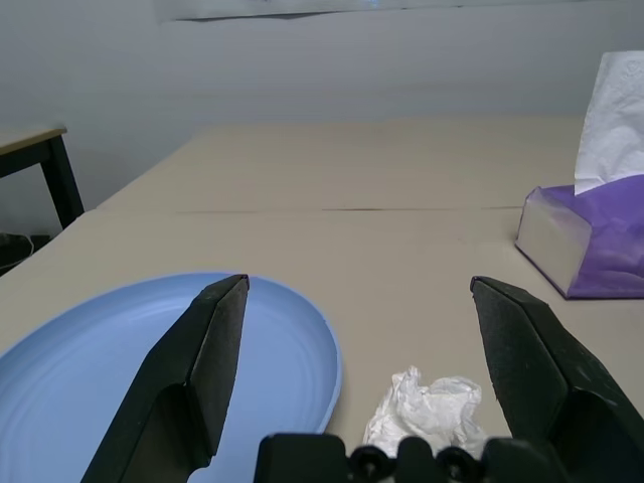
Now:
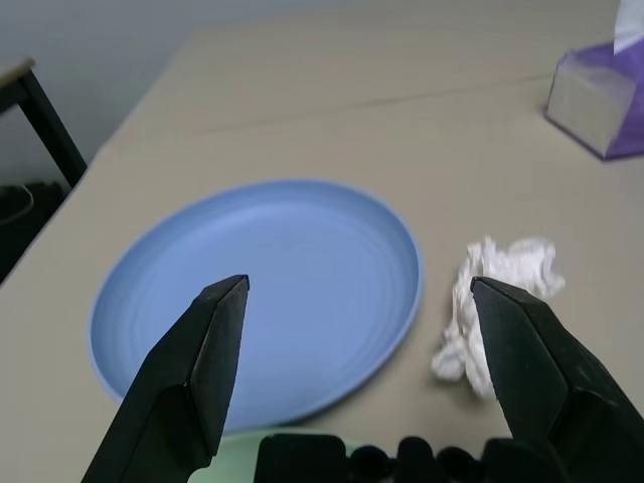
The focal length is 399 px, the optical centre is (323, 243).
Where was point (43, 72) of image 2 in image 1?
[77, 139]
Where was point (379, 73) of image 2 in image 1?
[367, 183]
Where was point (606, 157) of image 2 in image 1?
[568, 296]
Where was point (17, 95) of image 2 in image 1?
[42, 155]
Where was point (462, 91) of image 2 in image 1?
[441, 210]
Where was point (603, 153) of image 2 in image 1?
[565, 292]
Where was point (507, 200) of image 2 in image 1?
[459, 327]
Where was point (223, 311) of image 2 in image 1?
on the gripper
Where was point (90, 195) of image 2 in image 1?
[50, 258]
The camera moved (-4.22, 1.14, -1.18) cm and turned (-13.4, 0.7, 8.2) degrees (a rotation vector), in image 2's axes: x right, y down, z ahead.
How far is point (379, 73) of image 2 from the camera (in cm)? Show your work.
In image 1: (367, 183)
Lens distortion: small
With the camera's turn undone = (367, 183) rotated by (13.4, -0.7, -8.2) degrees = (348, 77)
Disparity in x = 348 - 379 = -31 px
Pixels from centre = 348 - 323 = 25 px
Depth = (focal length · move right - pixels from centre · move ahead) / disparity = (399 · (-4.22) - 25 · (-1.18)) / (-31) = (-1683.78 - (-29.5)) / (-31) = -1654.28 / (-31) = 53.4 cm
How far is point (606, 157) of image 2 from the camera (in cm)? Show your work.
In image 1: (568, 296)
Lens distortion: small
With the camera's turn undone = (568, 296) rotated by (13.4, -0.7, -8.2) degrees = (561, 167)
Disparity in x = 561 - 606 = -45 px
Pixels from centre = 561 - 323 = 238 px
Depth = (focal length · move right - pixels from centre · move ahead) / disparity = (399 · (-4.22) - 238 · (-1.18)) / (-45) = (-1683.78 - (-280.84)) / (-45) = -1402.94 / (-45) = 31.2 cm
